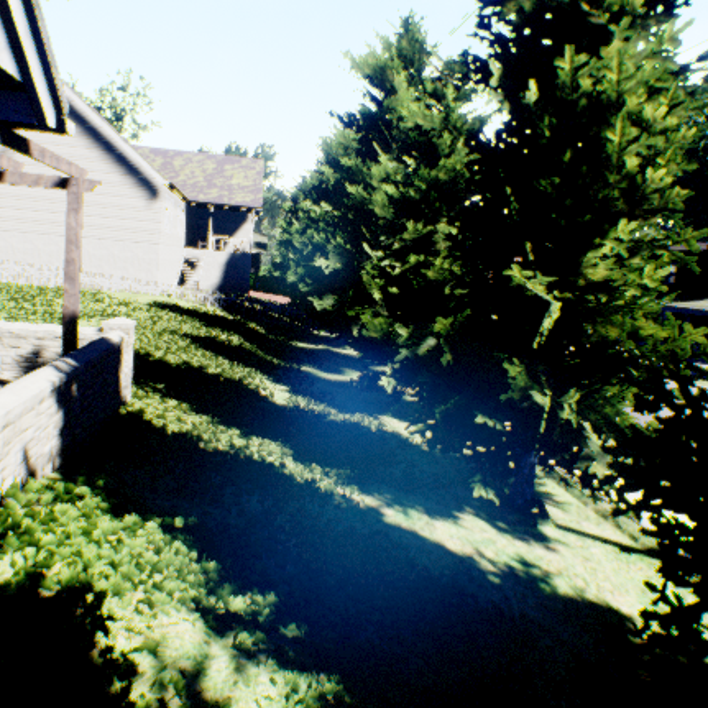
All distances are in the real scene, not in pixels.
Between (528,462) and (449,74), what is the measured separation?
31.6ft

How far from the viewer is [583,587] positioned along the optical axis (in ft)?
22.3

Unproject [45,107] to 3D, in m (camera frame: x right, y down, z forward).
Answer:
(-2.73, -2.18, 4.34)

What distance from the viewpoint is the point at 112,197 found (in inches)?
1060

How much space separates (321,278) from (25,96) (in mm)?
14565

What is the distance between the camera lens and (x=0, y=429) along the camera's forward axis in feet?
13.8

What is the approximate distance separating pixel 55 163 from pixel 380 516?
5.92 m

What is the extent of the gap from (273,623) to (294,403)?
9.34 metres

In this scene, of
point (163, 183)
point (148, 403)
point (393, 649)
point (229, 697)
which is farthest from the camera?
point (163, 183)

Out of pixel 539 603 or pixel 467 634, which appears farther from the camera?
pixel 539 603

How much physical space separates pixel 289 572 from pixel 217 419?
17.3 feet

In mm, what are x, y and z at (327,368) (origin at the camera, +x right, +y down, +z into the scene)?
(-1007, 476, 18865)

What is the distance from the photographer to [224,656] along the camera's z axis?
11.5ft

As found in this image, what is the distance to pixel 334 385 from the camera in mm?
16454

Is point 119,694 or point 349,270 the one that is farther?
point 349,270

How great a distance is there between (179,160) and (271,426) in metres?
35.9

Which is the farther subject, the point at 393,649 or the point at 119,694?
the point at 393,649

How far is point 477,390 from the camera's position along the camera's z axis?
346 inches

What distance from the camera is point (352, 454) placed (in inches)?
389

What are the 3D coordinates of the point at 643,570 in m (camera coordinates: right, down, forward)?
(3.84, 2.88, 7.53)

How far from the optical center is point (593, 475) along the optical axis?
8236 mm

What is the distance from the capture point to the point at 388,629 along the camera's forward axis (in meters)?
4.65

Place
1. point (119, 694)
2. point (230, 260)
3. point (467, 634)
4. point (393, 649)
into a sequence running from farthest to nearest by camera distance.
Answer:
point (230, 260) → point (467, 634) → point (393, 649) → point (119, 694)
